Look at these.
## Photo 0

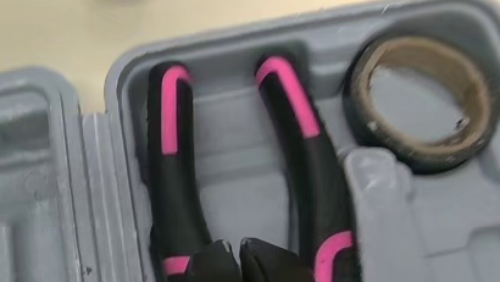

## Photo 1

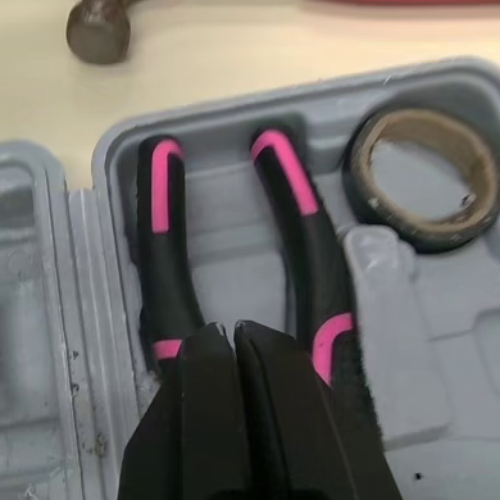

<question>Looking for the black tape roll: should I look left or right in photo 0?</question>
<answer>Right.</answer>
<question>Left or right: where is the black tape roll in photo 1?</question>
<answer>Right.</answer>
